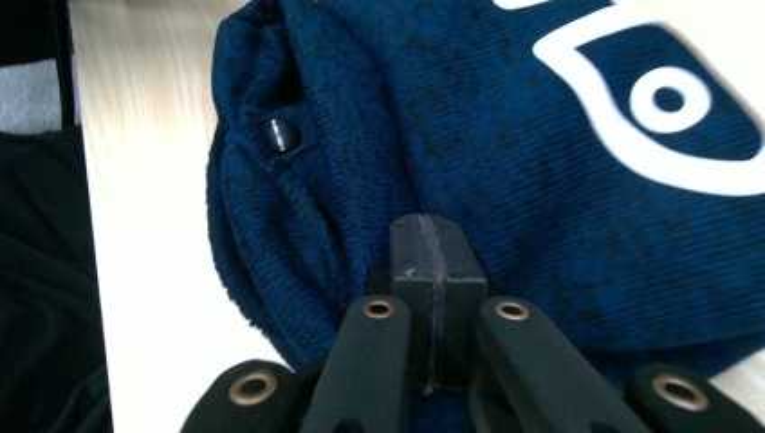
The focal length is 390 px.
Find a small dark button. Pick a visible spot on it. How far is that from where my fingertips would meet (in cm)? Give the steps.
Where the fingertips would meet: at (412, 239), depth ~ 11.2 cm
Small dark button: at (280, 130), depth ~ 13.1 cm
Ahead = object depth - fingertip depth = 13.1 - 11.2 = 1.9 cm
Right of the fingertips ~ -4.3 cm
Down from the fingertips ~ -3.5 cm
Distance = sqrt(ahead**2 + right**2 + down**2) = sqrt(1.9**2 + (-4.3)**2 + (-3.5)**2) = 5.9 cm
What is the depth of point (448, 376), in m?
0.080
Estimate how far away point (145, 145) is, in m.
0.198
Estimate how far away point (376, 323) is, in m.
0.065
